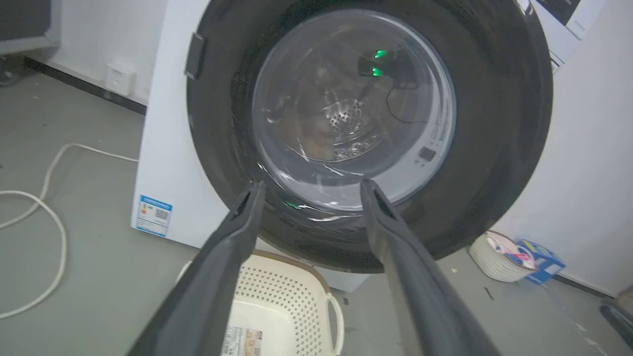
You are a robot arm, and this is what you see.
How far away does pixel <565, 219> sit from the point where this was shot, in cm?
134.2cm.

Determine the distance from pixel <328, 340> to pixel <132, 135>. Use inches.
35.9in.

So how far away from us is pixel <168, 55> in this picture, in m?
0.369m.

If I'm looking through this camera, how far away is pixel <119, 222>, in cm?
58.4cm.

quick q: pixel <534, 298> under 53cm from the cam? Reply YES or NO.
NO.

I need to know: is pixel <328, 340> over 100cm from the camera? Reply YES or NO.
NO.

